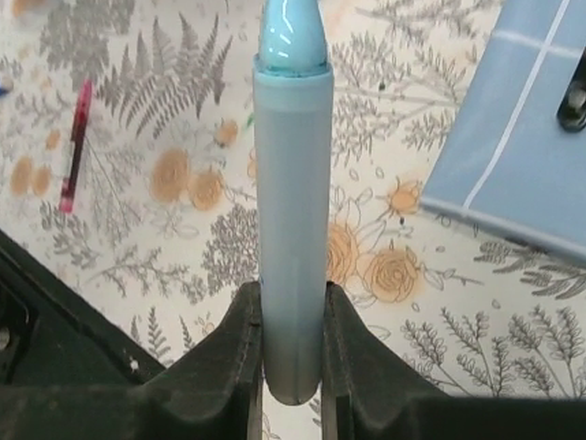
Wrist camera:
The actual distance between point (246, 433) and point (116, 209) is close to 360 millimeters.
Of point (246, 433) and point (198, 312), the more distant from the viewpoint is point (198, 312).
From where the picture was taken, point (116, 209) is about 409 millimeters away.
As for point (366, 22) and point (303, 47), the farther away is point (366, 22).
